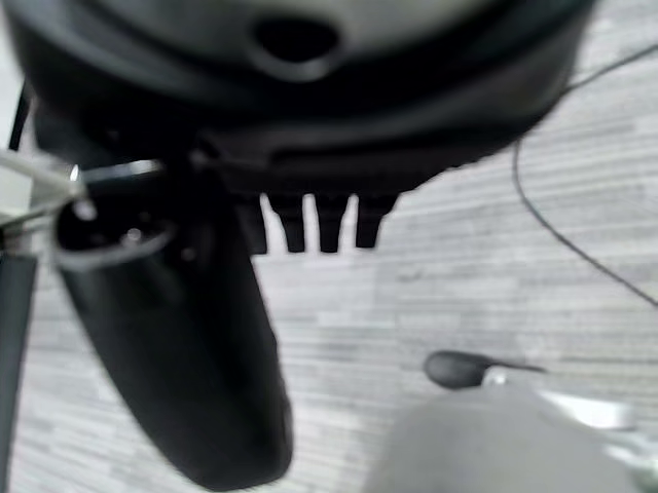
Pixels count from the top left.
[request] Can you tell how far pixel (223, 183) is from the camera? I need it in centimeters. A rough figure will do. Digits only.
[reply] 7
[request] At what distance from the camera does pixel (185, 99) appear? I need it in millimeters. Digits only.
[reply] 51
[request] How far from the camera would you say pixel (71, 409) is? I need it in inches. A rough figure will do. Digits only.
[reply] 42
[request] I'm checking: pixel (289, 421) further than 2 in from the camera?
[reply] yes
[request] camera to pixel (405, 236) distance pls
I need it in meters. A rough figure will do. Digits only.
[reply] 0.66
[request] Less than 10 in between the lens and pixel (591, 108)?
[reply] no
